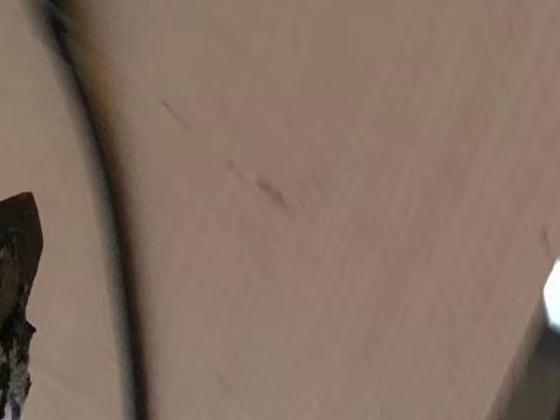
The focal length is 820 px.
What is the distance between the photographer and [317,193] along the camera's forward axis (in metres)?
0.219

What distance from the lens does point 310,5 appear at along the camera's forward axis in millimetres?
213

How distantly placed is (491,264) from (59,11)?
0.435ft

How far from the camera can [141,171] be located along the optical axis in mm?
220

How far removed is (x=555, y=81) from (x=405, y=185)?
47mm

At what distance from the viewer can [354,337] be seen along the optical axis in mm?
224

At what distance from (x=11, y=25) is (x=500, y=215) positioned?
0.139 meters

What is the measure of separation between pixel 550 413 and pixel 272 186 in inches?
3.97

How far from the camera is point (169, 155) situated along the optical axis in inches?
8.64

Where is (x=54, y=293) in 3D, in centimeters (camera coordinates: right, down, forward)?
(-6.3, 2.3, 22.5)

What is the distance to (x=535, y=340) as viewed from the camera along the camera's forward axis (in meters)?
0.222

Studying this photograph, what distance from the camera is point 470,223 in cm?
21.8

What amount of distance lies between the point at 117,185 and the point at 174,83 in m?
0.031

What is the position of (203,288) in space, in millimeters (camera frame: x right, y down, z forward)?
(-21, 22, 224)

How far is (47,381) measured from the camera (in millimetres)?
228

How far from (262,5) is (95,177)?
0.064m

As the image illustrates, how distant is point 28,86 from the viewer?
8.60 inches

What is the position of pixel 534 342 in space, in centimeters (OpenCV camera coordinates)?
(7.0, 3.7, 22.2)
